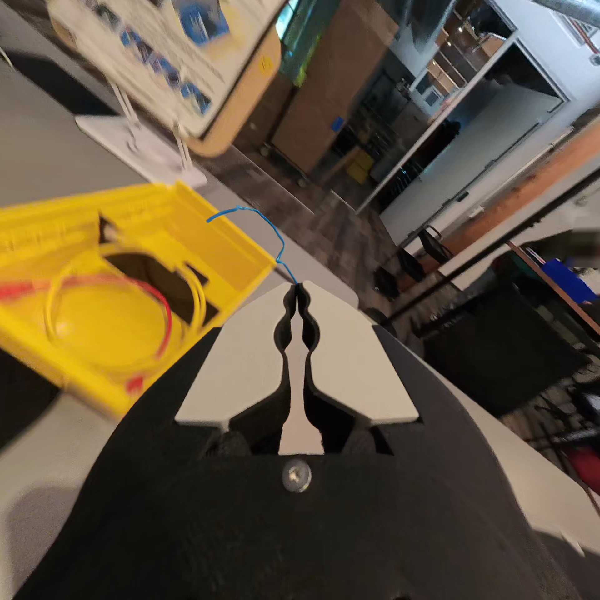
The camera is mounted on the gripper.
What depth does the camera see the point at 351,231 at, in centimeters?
339.2 cm

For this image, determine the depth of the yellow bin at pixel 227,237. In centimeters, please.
43.8 cm

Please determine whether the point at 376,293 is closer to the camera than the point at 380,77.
Yes

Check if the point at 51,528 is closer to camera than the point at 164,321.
Yes

